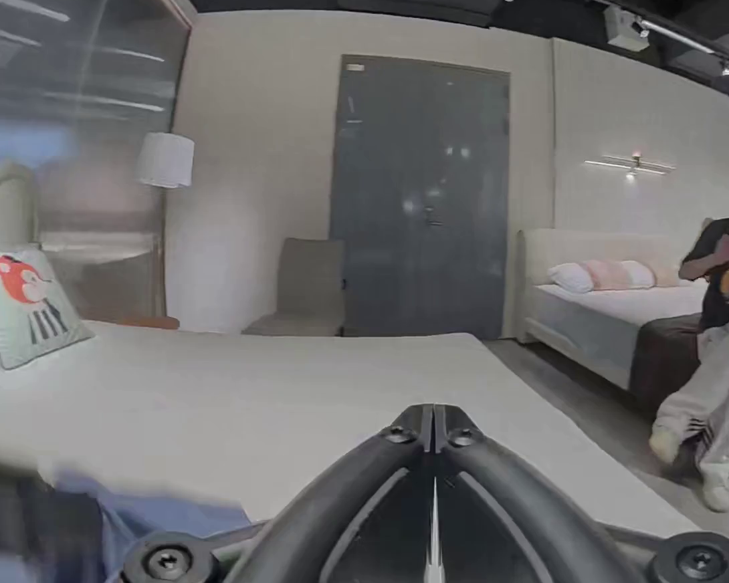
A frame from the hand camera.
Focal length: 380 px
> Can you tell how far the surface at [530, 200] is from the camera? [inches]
around 113.9 inches
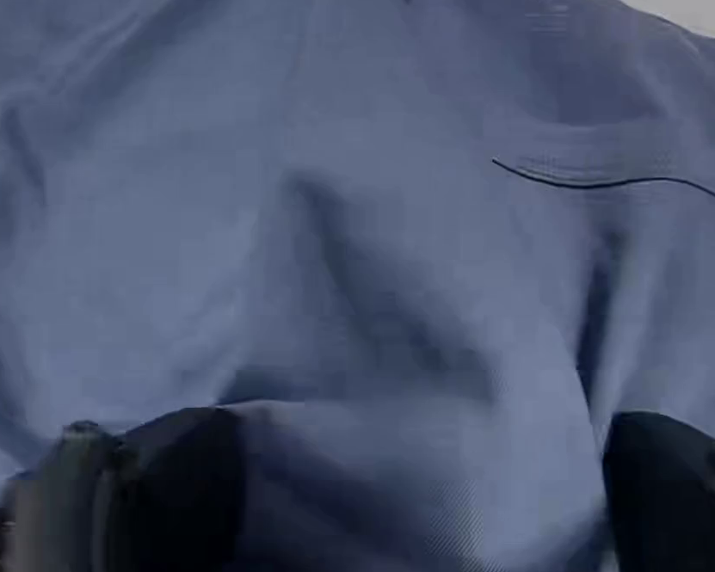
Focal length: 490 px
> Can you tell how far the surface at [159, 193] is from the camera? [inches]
around 6.0 inches
